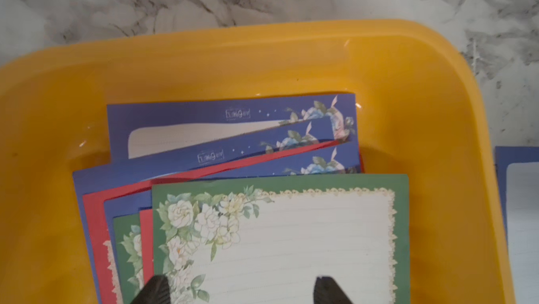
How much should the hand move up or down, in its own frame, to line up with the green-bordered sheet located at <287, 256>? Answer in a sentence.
Shift 62 mm down.
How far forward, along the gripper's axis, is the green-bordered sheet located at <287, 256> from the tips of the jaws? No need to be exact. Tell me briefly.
Around 65 mm to go.
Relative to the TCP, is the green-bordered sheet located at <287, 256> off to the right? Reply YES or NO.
YES
